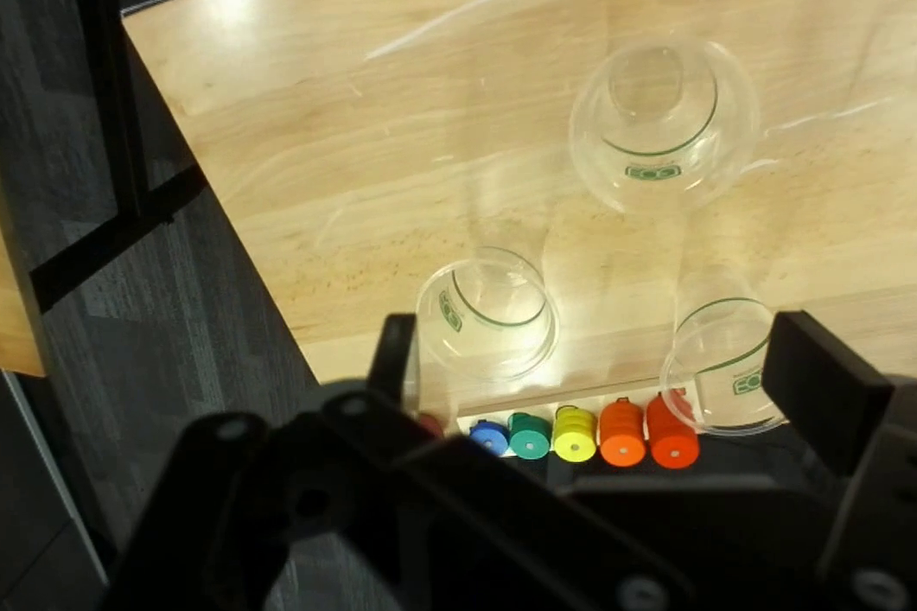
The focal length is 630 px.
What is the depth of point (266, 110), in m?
0.475
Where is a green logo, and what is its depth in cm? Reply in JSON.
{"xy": [453, 318], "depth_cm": 54.2}
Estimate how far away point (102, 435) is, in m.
2.068
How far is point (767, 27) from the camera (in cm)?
39.2
